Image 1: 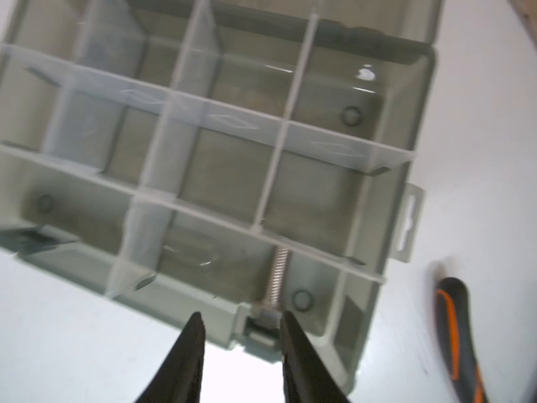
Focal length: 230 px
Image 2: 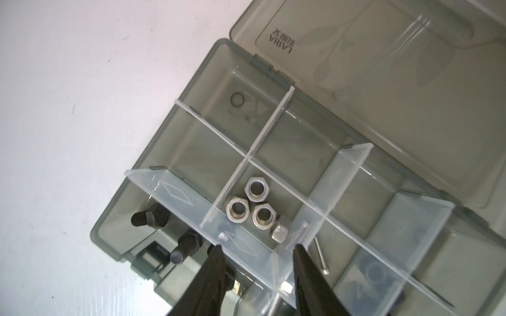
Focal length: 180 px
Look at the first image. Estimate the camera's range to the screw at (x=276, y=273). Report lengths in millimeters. 160 millimetres
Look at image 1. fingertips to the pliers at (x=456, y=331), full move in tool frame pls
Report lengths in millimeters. Right 136 millimetres, then down 48 millimetres, then forward 28 millimetres
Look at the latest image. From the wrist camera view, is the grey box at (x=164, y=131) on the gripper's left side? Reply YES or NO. YES
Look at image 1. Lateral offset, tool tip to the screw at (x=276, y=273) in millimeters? Right 27 millimetres
